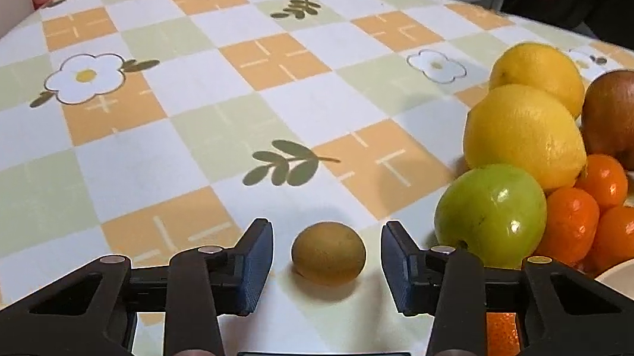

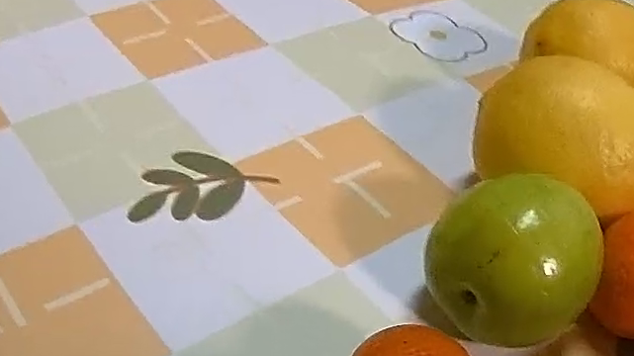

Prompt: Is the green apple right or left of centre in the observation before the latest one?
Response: right

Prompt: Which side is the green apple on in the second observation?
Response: right

